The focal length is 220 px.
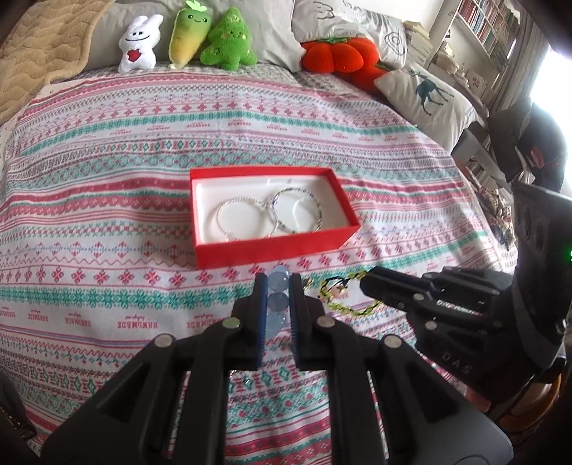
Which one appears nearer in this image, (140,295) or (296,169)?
(140,295)

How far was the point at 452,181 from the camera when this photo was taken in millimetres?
434

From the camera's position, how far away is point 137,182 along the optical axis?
0.766 ft

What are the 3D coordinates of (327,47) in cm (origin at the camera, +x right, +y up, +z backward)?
(18.8, 66.0, -60.0)

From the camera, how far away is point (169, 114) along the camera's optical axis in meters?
0.321

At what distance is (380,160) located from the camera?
17.07 inches

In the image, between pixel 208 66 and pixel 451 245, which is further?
pixel 208 66

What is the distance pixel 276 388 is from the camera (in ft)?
0.541

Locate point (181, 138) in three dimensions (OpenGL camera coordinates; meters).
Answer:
(-0.141, 0.128, -0.285)

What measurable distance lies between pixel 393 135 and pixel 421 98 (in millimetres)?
381

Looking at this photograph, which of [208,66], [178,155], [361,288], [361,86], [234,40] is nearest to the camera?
[361,288]

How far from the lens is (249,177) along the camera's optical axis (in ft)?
0.817

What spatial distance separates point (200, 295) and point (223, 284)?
0.027 meters

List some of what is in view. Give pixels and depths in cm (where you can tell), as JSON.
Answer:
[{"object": "pale blue bead bracelet", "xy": [277, 300]}, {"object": "red box", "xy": [275, 250], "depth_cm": 22.5}, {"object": "patterned bedspread", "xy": [107, 214], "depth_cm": 19.7}]

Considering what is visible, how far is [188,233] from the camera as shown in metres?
0.239

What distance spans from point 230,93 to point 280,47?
419 mm

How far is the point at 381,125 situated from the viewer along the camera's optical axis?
453mm

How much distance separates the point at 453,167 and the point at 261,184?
0.552m
